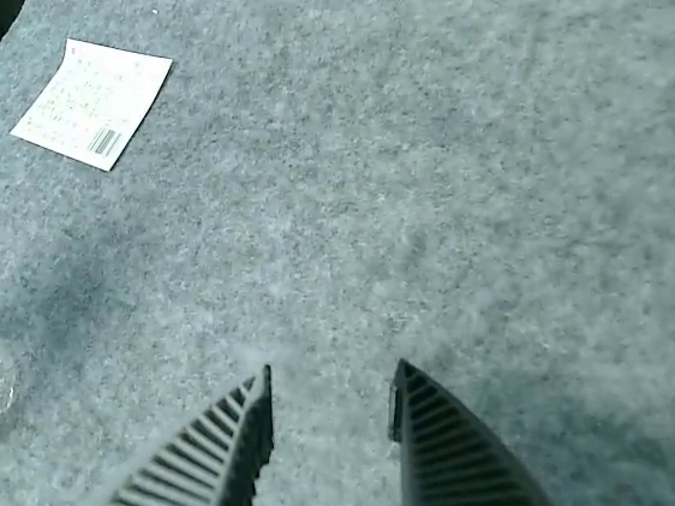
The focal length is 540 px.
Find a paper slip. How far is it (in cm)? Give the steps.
Location: (93, 102)
Opposite edges: (60, 153), (123, 51)
Size in pixels = sqrt((123 - 60)**2 + (153 - 51)**2) = 120 px
True size ~ 6.3 cm
Depth = focal length * true size / size in pixels = 540 * 6.3 / 120 = 28.4 cm
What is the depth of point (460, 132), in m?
0.194
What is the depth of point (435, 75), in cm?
20.4
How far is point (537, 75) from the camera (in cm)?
19.0
